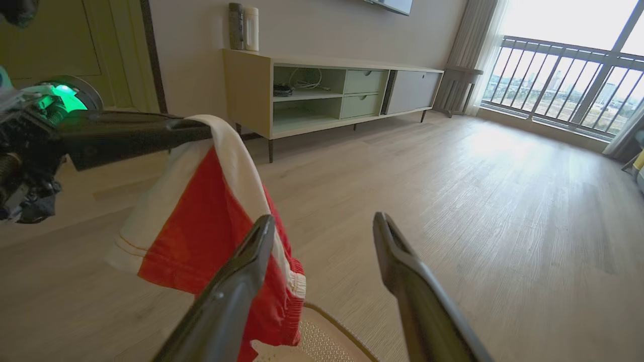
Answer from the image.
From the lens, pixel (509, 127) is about 118.1 in away.
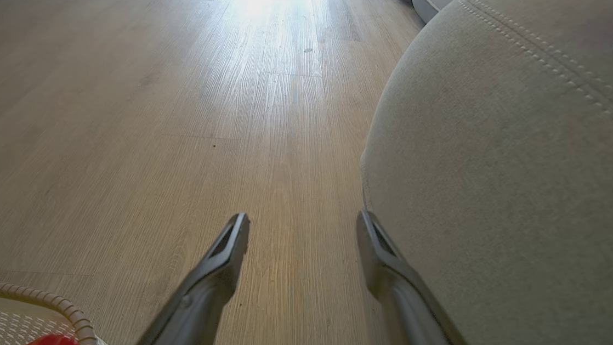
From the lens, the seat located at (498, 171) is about 6.0 in away.
